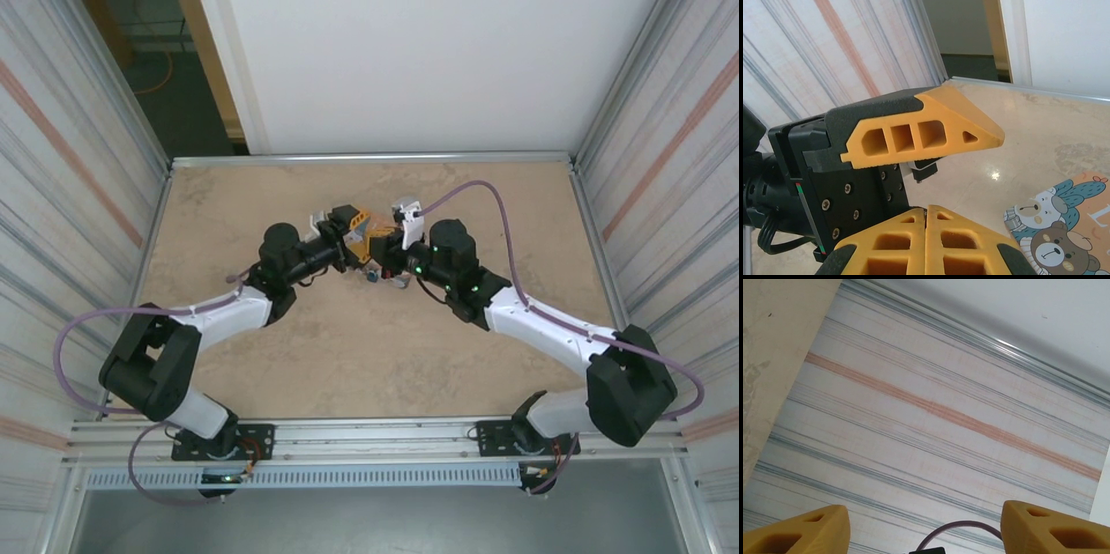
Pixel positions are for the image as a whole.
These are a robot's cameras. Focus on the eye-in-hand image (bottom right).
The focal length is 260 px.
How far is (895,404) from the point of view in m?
0.718

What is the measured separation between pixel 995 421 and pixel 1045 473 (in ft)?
0.759

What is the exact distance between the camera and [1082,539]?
71 mm

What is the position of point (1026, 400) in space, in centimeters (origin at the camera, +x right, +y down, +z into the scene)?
(30.7, -5.0, 81.3)

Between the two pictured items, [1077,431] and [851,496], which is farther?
[1077,431]

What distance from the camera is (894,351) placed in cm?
72.9

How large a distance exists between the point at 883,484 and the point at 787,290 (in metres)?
0.488

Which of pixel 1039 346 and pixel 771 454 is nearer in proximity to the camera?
pixel 771 454

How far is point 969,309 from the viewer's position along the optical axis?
78.6 centimetres

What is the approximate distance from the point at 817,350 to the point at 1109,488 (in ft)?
5.334

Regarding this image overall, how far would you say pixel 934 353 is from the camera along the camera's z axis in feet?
2.474

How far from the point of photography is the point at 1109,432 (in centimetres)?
87.7

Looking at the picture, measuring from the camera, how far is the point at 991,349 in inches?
31.37

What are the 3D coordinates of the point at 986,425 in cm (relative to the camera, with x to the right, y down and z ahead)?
(17.5, 2.6, 77.5)

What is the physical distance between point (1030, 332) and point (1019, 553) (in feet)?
2.706

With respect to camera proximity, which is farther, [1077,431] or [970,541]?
[1077,431]

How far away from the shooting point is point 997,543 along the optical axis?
756 mm
